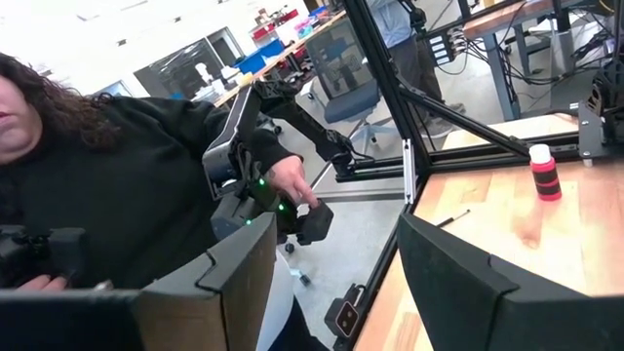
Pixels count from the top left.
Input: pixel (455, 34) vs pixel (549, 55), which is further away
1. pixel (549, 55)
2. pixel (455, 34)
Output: 1.
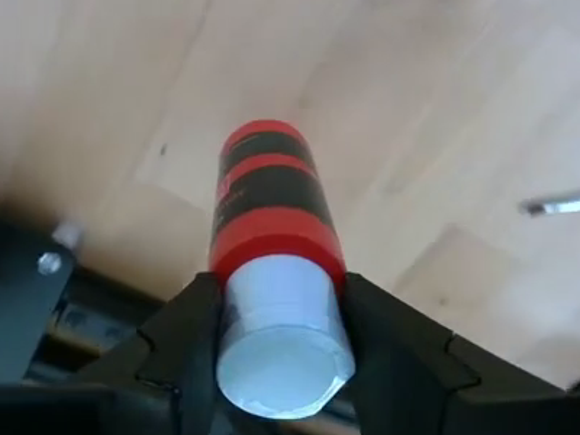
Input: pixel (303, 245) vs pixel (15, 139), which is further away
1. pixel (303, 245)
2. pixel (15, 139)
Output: 2.
